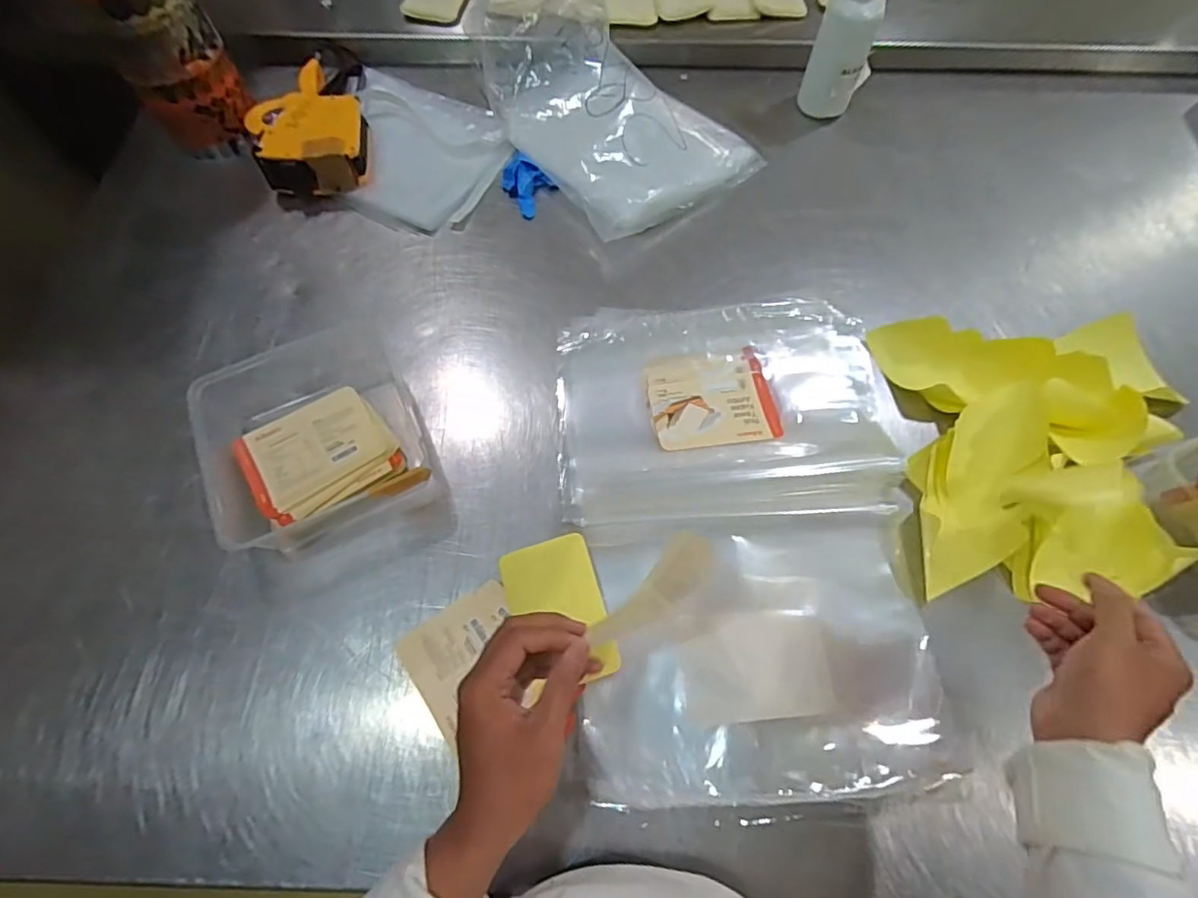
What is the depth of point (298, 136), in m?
0.75
